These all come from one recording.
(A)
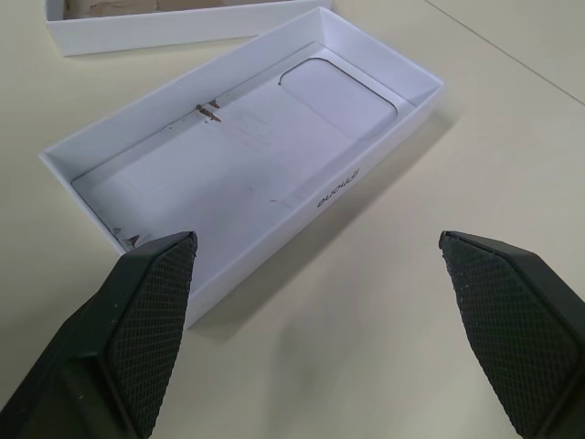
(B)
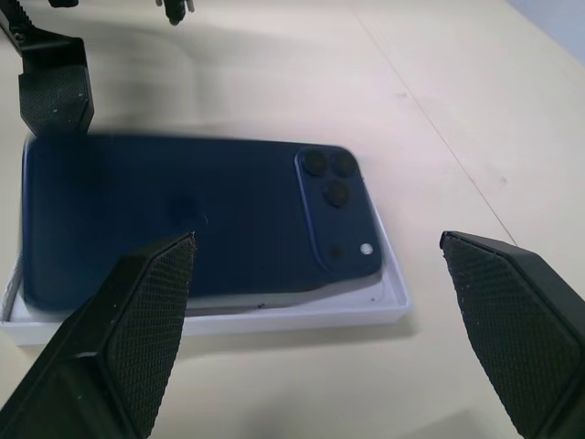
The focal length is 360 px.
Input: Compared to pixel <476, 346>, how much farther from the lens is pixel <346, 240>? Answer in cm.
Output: Approximately 11.1 centimetres.
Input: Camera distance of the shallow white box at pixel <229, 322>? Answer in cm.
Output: That's 15.8 centimetres.
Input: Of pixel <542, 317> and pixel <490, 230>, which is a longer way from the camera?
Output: The more distant is pixel <490, 230>.
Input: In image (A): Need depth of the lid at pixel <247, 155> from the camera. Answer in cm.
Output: Close to 19.3 centimetres.
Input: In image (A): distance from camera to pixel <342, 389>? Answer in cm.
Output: It's about 13.6 centimetres away.
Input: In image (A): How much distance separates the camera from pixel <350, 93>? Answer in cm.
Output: I'd estimate 22.2 centimetres.
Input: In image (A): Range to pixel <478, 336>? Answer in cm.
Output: Depth: 8.3 centimetres.
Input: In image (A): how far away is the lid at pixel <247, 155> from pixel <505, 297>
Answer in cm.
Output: They're about 14.6 centimetres apart.
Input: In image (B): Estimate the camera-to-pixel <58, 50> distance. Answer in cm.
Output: 18.0 centimetres, roughly.
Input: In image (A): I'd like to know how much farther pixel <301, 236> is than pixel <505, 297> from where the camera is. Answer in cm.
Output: Pixel <301, 236> is 9.7 centimetres farther back.
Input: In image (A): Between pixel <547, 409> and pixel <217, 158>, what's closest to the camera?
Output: Pixel <547, 409>, I think.
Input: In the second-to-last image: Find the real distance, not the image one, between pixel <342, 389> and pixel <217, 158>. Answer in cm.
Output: That's roughly 12.5 centimetres.
